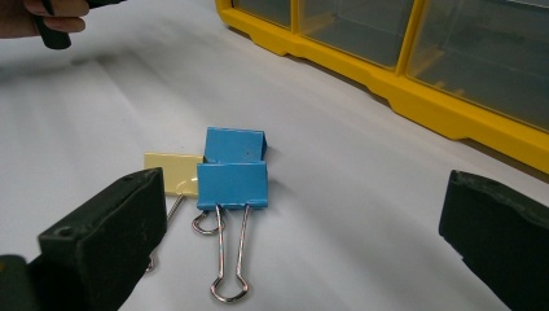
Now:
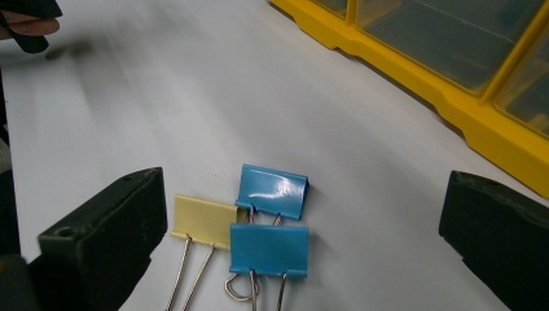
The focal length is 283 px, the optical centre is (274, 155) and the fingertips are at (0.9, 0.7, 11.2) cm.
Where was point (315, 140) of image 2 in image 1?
[271, 115]
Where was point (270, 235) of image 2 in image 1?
[233, 170]
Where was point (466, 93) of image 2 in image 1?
[386, 70]
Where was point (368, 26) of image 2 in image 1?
[309, 33]
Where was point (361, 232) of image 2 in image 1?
[314, 175]
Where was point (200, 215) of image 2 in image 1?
[168, 168]
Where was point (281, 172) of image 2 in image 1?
[241, 130]
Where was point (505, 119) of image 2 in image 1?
[416, 84]
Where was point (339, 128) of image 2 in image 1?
[291, 106]
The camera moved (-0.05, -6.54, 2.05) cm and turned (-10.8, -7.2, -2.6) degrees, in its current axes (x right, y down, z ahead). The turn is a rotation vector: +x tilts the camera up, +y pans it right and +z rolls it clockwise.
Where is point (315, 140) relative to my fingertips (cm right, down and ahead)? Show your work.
In image 1: (271, 115)
Lens distortion: small
With the camera's turn undone = (271, 115) rotated by (10.8, 7.2, 2.6) degrees = (311, 59)
Shift in y = 59 - 140 = -81 px
Pixels from centre = 59 - 155 = -96 px
Depth = (focal length * move down - pixels from centre * move ahead) / shift = (283 * (-6.54) - (-96) * 2.05) / (-81) = (-1850.82 - (-196.8)) / (-81) = -1654.02 / (-81) = 20.4 cm
Right of the camera = (x - centre x) * depth / focal length = (315 - 274) * 20.4 / 283 = 3.0 cm
Down from the camera = (y - centre y) * depth / focal length = (140 - 155) * 20.4 / 283 = -1.1 cm
From the fingertips = (right, down, depth) - fingertips = (3.0, -1.1, 20.4) - (0.9, 0.7, 11.2) = (2.1, -1.8, 9.2) cm
Between the fingers? no
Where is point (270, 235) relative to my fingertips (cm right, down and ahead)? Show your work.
In image 1: (233, 170)
Lens distortion: small
With the camera's turn undone = (233, 170) rotated by (10.8, 7.2, 2.6) degrees = (269, 115)
Shift in y = 115 - 235 = -120 px
Pixels from centre = 115 - 155 = -40 px
Depth = (focal length * move down - pixels from centre * move ahead) / shift = (283 * (-6.54) - (-40) * 2.05) / (-120) = (-1850.82 - (-82)) / (-120) = -1768.82 / (-120) = 14.7 cm
Right of the camera = (x - centre x) * depth / focal length = (270 - 274) * 14.7 / 283 = -0.2 cm
Down from the camera = (y - centre y) * depth / focal length = (235 - 155) * 14.7 / 283 = 4.2 cm
From the fingertips = (right, down, depth) - fingertips = (-0.2, 4.2, 14.7) - (0.9, 0.7, 11.2) = (-1.1, 3.5, 3.5) cm
Between the fingers? no
